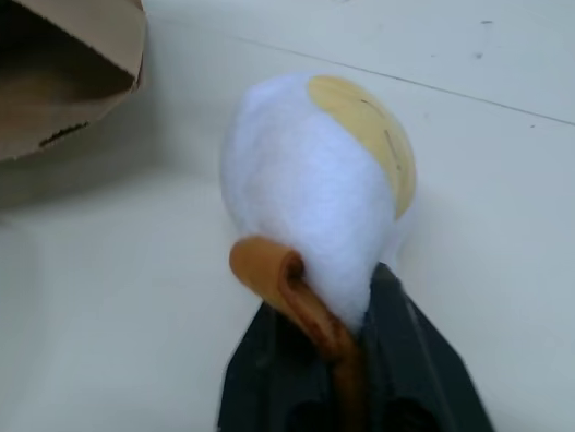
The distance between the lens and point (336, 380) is 6.3 cm.
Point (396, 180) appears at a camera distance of 9.5 cm.
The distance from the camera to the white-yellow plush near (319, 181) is 7.6 cm.
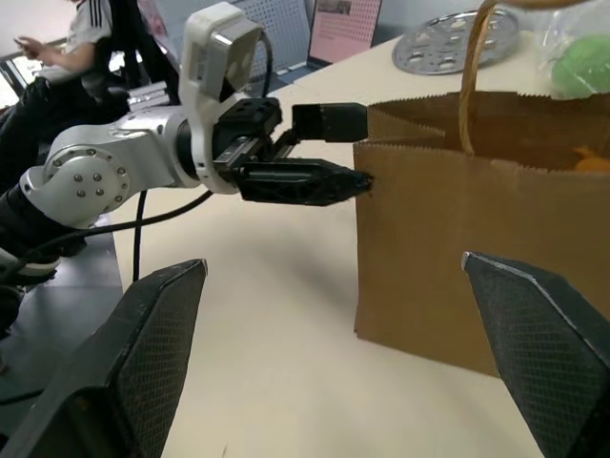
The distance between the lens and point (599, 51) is 41.7 cm.
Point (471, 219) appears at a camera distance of 19.6 cm.
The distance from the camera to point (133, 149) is 25.4 cm.
